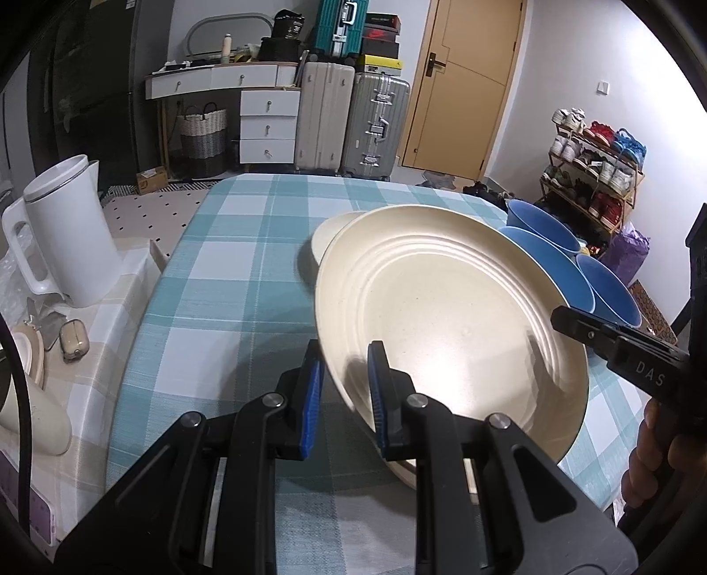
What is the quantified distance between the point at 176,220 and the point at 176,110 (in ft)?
4.045

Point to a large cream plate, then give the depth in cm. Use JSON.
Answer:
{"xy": [446, 319], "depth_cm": 17.6}

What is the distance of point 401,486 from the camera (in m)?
0.182

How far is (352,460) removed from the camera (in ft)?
0.649

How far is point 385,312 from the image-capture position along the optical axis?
0.555ft

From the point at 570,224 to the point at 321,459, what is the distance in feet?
7.241

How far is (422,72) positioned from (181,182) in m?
2.360

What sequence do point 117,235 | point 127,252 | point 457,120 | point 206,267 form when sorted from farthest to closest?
point 457,120, point 117,235, point 127,252, point 206,267

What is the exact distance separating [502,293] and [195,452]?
22.4 centimetres

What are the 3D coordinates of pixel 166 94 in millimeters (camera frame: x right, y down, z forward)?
(-1315, -1316, 1304)

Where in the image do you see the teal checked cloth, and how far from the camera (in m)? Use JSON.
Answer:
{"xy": [229, 283], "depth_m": 0.338}

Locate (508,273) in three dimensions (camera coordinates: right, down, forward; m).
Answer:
(0.142, -0.001, 0.207)

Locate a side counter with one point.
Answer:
[114, 319]

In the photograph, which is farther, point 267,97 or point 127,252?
point 267,97

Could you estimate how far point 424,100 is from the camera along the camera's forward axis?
2173 mm

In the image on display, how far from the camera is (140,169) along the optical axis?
1.662m

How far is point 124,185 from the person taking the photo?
1.652 meters

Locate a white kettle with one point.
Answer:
(66,235)

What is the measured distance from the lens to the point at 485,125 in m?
2.400

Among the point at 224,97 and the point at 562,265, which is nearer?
the point at 562,265

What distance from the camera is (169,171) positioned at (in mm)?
1770
